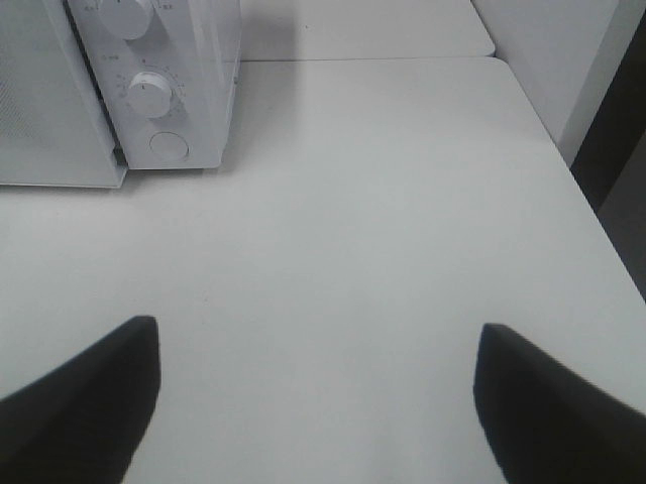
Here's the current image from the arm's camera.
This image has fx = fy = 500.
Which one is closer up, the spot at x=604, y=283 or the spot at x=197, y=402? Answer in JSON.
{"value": "spot at x=197, y=402"}
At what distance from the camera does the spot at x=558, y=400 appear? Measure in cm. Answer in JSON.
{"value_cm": 9.0}
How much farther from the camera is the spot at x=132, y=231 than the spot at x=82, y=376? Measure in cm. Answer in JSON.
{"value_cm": 39.4}
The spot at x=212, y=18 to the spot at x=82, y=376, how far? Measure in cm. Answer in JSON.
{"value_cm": 46.9}
